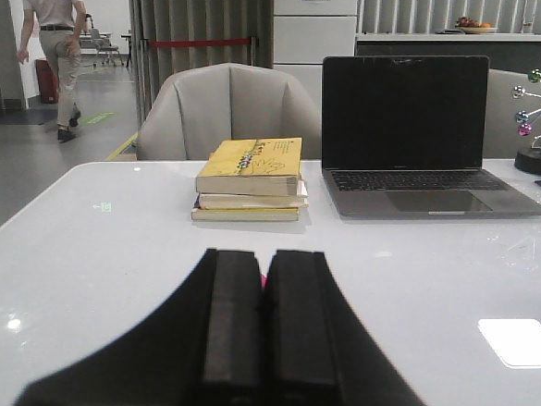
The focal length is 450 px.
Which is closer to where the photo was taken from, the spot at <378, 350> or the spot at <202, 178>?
the spot at <378, 350>

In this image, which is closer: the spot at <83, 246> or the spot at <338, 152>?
the spot at <83, 246>

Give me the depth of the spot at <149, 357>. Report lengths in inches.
2.9 inches

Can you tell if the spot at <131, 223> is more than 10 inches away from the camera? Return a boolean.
true

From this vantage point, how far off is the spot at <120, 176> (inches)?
32.9 inches

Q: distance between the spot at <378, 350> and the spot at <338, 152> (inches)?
30.1 inches

